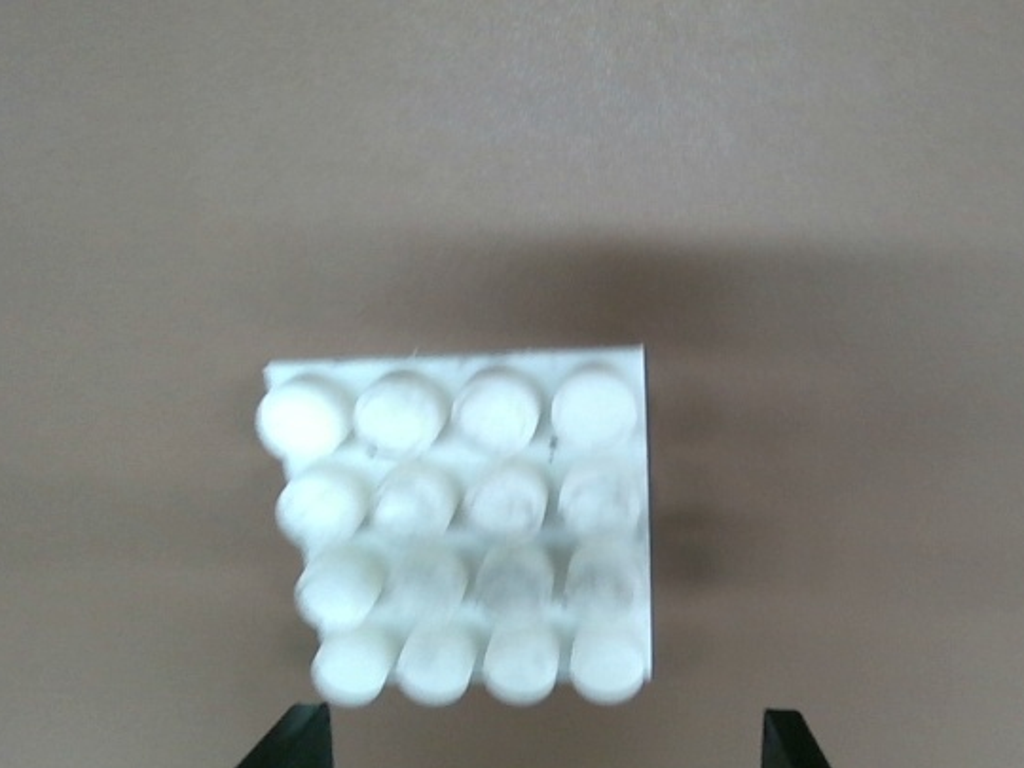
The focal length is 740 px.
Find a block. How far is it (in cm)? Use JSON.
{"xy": [459, 507], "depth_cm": 26.1}
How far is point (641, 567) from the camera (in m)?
0.26
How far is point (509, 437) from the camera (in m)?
0.23
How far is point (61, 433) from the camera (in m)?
0.26
